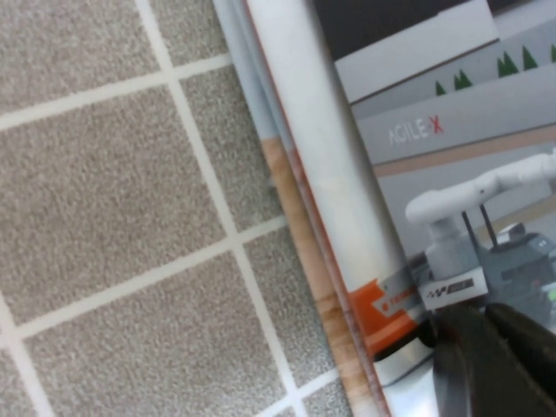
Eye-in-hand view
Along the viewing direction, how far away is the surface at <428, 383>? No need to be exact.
13 centimetres
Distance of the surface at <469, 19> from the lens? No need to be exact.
12 centimetres
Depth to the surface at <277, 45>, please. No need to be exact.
12 centimetres
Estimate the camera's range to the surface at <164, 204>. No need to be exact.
12 centimetres
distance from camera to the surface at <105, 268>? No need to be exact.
11 centimetres
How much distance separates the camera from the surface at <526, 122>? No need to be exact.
12 centimetres
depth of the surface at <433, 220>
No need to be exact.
12 centimetres
